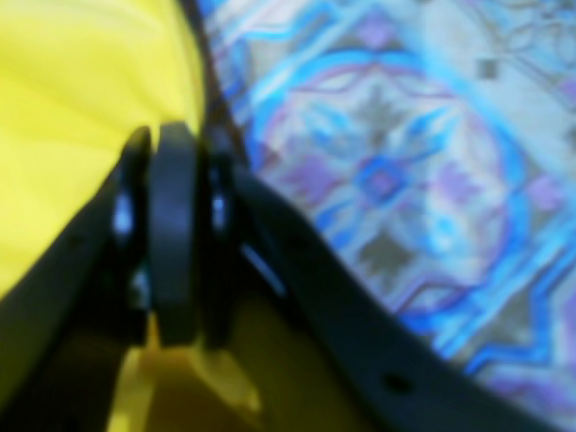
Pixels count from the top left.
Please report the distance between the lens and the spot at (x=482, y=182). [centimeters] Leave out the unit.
17
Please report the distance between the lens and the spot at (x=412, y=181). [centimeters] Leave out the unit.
17
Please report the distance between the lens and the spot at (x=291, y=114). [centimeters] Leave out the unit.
16
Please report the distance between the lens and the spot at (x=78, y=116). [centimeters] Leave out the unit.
14
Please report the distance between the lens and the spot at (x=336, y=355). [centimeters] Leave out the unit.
6
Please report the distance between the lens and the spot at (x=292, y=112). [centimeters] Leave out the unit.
16
